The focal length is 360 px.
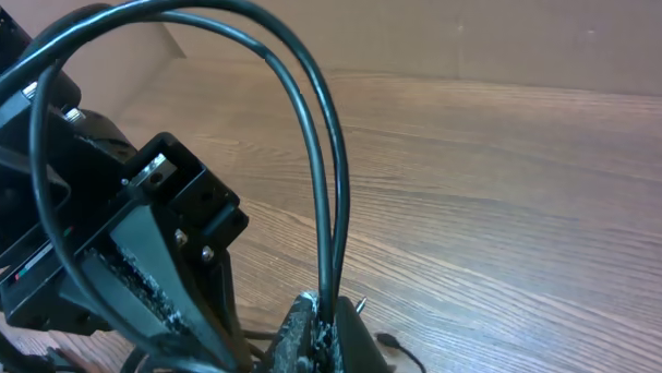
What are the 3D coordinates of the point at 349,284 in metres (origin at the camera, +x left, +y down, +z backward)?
(-0.027, 0.144, -0.523)

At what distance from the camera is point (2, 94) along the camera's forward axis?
0.104 m

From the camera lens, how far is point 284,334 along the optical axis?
0.233ft

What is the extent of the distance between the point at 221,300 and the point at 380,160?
0.507 metres

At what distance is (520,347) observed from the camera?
41.9 centimetres

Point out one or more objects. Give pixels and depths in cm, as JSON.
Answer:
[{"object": "small plug", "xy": [392, 340], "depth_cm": 46.4}, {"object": "cardboard wall", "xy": [477, 34], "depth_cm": 61.3}]

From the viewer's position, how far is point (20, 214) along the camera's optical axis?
0.423ft

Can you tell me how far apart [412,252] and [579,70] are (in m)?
0.416

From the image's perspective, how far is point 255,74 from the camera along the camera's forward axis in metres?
0.923

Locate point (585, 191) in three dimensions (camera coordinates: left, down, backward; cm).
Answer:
(-36.4, 0.7, -50.2)

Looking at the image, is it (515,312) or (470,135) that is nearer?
(515,312)

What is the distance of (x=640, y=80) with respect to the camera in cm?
54.8

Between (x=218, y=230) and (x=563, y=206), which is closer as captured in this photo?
(x=218, y=230)

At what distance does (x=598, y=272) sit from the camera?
1.445ft

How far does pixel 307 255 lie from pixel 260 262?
0.082m

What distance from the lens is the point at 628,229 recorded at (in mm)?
458

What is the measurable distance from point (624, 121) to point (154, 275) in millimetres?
682

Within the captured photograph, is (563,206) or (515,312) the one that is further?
(563,206)
